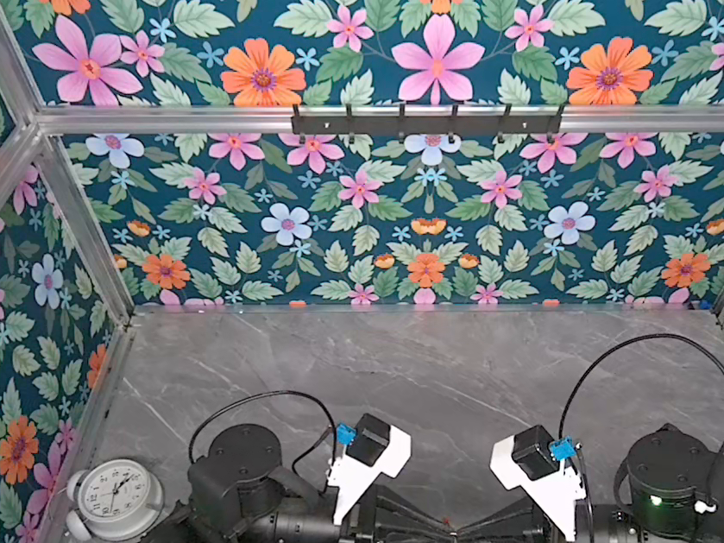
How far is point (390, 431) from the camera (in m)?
0.53
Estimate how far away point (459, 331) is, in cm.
121.4
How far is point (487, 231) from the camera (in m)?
1.14
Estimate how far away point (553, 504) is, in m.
0.50
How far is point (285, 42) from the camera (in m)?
0.87
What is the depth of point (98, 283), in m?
1.19
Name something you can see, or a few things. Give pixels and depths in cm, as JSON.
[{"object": "white alarm clock", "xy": [113, 499], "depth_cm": 92.8}]
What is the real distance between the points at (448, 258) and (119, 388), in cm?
64.4
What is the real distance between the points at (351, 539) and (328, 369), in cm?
64.9
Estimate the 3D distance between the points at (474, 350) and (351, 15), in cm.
58.6
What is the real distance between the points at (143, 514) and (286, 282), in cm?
50.3
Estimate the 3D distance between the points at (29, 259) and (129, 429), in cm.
30.8
